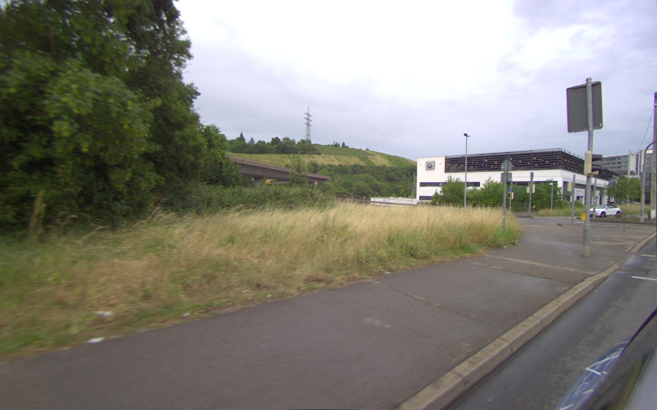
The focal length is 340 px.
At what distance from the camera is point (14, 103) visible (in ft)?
22.6

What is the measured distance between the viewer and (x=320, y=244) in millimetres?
7085

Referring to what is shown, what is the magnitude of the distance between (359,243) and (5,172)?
8.09m

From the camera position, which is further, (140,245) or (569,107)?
(569,107)

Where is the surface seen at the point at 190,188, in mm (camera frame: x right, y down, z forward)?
(-7036, -658, 17875)

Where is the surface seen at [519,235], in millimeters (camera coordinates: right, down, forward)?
(7236, 1242, 12603)

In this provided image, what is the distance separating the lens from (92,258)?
5.70m

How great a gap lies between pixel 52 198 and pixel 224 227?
12.5 ft

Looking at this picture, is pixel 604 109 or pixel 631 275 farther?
pixel 604 109

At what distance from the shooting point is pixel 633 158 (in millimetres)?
66423

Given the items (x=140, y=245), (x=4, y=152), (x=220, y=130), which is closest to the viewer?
(x=140, y=245)

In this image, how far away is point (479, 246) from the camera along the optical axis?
29.9 ft

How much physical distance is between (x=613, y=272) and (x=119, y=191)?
1308 cm

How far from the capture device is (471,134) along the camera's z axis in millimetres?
36924

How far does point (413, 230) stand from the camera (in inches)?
347

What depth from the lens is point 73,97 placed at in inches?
250

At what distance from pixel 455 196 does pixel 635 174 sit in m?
41.0

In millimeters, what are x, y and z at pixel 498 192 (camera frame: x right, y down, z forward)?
(24404, -1142, 47554)

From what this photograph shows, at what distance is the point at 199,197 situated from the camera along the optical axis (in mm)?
13906

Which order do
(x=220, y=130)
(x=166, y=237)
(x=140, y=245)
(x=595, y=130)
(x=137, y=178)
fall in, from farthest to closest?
(x=220, y=130)
(x=137, y=178)
(x=595, y=130)
(x=166, y=237)
(x=140, y=245)

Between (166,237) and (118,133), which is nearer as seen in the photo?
(166,237)

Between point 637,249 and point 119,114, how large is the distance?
14.7m

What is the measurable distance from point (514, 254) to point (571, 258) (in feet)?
5.05
